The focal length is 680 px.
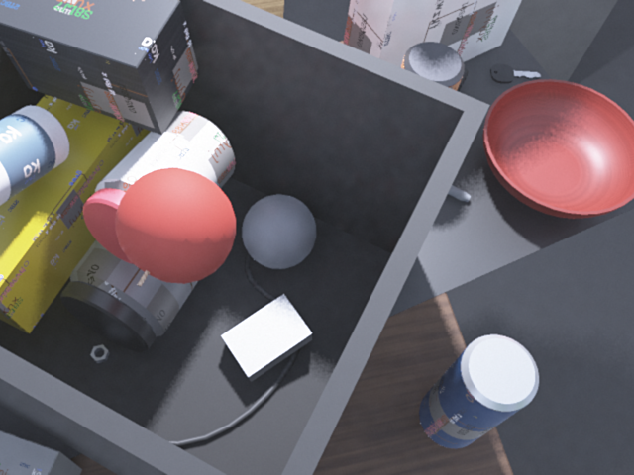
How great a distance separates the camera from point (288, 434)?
555mm

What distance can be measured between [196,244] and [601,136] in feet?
1.63

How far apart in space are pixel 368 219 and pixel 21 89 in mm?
339

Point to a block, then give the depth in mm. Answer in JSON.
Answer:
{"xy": [267, 337], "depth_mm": 561}

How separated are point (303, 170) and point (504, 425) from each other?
44.15 inches

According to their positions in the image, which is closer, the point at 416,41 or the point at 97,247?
the point at 97,247

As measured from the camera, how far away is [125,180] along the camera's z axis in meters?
0.46

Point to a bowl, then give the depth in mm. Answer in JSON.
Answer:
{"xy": [565, 148], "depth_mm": 721}

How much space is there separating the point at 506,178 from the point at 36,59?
0.42 metres

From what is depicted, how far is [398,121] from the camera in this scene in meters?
0.49

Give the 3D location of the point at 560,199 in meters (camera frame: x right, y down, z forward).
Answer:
(0.243, -0.038, 0.689)

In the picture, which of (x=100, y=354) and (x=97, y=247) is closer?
(x=97, y=247)

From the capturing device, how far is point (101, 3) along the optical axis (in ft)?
1.47

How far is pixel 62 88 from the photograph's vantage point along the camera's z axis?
0.49m

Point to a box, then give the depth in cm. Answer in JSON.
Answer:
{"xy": [102, 54], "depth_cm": 43.0}

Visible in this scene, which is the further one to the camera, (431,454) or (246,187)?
(246,187)

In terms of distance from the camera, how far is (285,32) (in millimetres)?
472

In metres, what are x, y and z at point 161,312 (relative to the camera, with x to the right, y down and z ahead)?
(-0.122, 0.059, 0.528)

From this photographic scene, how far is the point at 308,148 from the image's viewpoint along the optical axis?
0.57 meters

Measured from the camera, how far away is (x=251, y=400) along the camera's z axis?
1.855 ft
